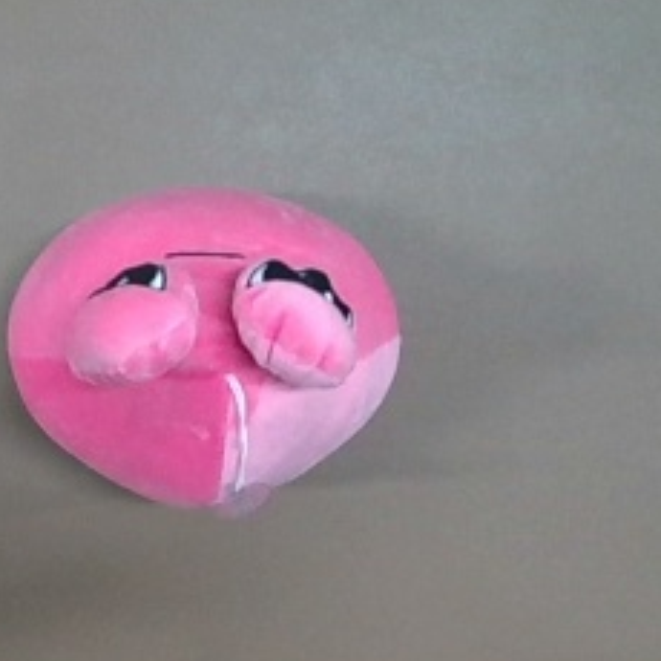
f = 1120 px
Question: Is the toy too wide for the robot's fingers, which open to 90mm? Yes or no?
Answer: Yes

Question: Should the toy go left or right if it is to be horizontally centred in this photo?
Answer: Right

